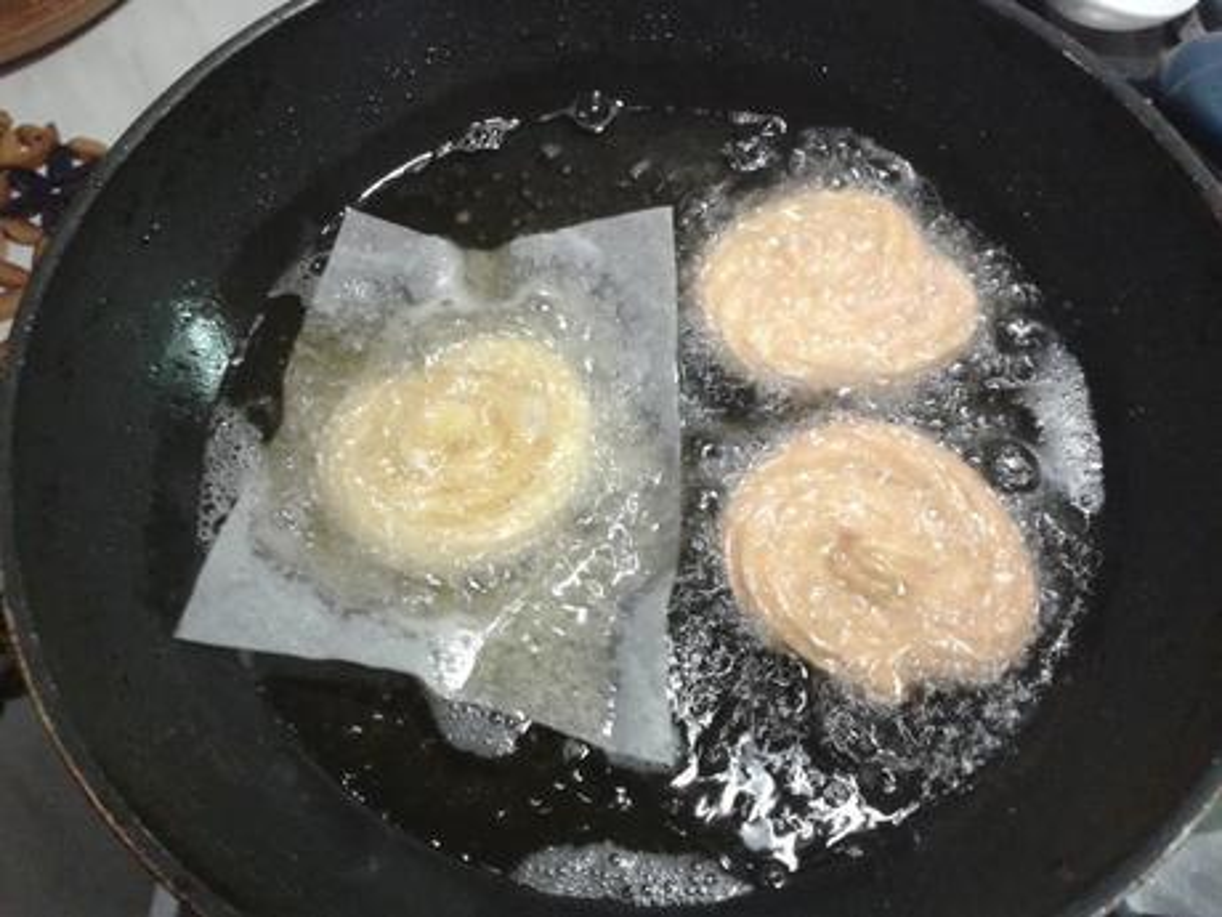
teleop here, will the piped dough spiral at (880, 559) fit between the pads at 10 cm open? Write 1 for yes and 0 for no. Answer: 1
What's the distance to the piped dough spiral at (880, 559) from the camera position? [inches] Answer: 17.5
